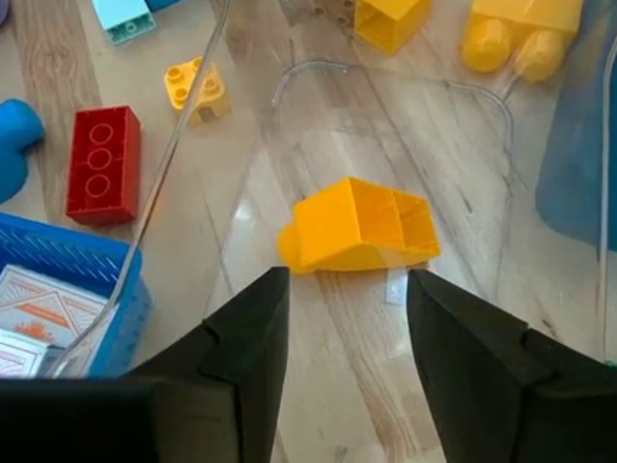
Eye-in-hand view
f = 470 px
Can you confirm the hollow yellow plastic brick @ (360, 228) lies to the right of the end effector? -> Yes.
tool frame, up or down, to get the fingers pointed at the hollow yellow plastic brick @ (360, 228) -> Down.
